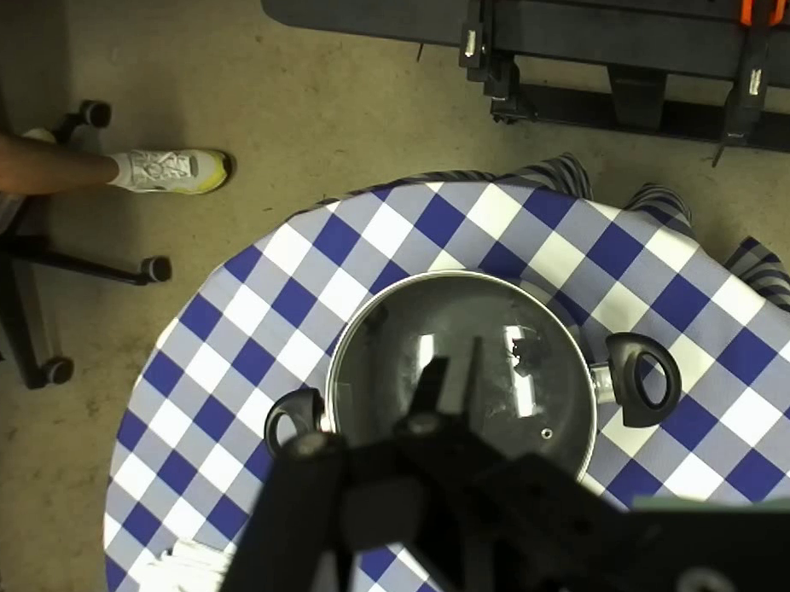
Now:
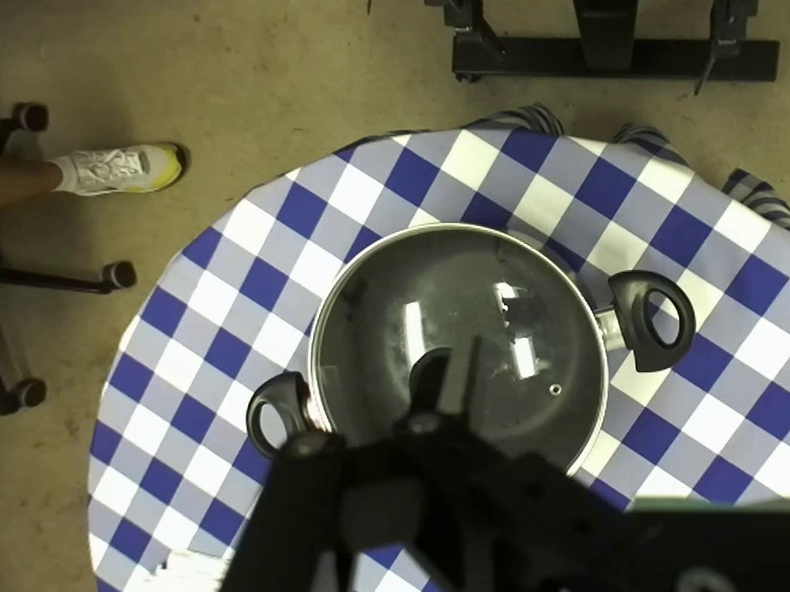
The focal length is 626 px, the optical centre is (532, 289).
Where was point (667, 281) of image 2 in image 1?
[659, 347]
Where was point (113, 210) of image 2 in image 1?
[159, 207]
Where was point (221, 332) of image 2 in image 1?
[250, 342]
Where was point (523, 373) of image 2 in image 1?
[520, 412]
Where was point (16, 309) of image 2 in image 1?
[57, 291]
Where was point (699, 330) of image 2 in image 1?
[688, 393]
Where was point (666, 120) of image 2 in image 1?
[689, 179]
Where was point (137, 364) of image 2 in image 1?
[170, 362]
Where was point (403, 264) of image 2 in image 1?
[422, 302]
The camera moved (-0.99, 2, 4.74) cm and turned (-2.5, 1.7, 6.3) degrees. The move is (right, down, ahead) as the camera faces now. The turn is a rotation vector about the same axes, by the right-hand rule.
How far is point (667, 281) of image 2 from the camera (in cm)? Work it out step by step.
Match in image 1: (659, 347)
Lens distortion: small
Corrected for the turn = (659, 347) rotated by (2.5, -1.7, -6.3) degrees = (644, 306)
Parallax in y = 306 − 281 = 25 px
Pixels from centre = 306 − 289 = 17 px
Depth = (focal length × move down − pixels from centre × move ahead) / parallax = (626 × 2 − 17 × 4.74) / 25 = (1252 − 80.58) / 25 = 1171.42 / 25 = 46.9 cm
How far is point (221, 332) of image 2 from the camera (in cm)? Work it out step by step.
Match in image 1: (250, 342)
Lens distortion: small
Corrected for the turn = (250, 342) rotated by (2.5, -1.7, -6.3) degrees = (235, 347)
Parallax in y = 347 − 332 = 15 px
Pixels from centre = 347 − 289 = 58 px
Depth = (focal length × move down − pixels from centre × move ahead) / parallax = (626 × 2 − 58 × 4.74) / 15 = (1252 − 274.92) / 15 = 977.08 / 15 = 65.1 cm
